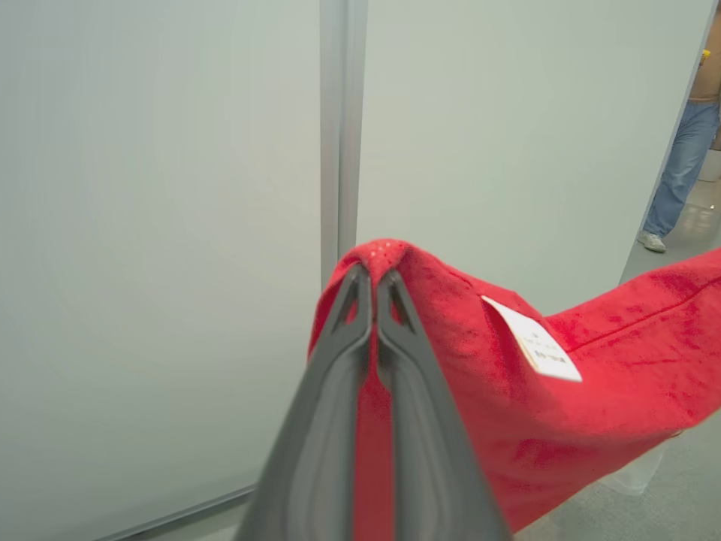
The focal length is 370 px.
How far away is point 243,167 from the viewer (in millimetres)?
480

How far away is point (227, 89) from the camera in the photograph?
1.423ft

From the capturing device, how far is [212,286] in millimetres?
527

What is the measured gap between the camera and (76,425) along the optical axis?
512 mm

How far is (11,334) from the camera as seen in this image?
0.43 m

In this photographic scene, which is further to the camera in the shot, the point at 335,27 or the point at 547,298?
the point at 547,298

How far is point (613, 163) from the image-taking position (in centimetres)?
84.1

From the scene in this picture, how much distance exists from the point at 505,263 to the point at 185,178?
0.68m

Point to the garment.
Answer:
(632, 353)

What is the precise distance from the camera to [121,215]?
435mm

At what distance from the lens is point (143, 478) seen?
59.8 centimetres

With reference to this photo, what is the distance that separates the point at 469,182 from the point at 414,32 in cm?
27.7

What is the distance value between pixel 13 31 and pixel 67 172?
139 mm

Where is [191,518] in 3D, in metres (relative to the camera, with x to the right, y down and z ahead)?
(-0.315, 0.464, 0.679)

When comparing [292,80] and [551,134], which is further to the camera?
[551,134]

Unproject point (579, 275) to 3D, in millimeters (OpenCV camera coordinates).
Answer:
(608, 14, 1006)

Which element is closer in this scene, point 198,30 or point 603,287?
point 198,30

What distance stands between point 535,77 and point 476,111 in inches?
5.79
